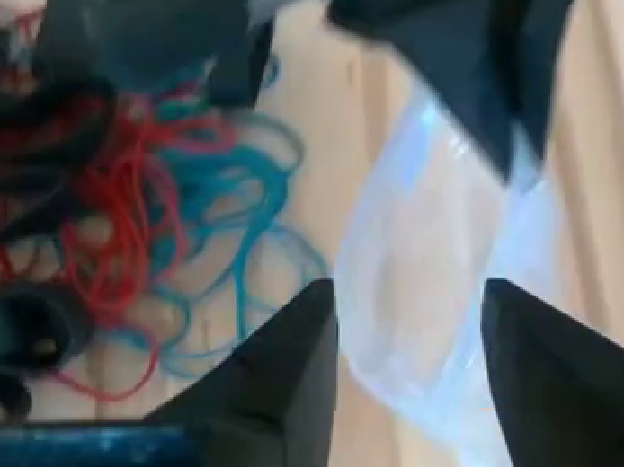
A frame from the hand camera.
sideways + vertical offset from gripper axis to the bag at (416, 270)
Right by 1.7 centimeters and down by 7.2 centimeters.
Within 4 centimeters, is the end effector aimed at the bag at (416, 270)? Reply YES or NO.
NO.
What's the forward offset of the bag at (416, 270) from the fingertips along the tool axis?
16.7 centimeters.
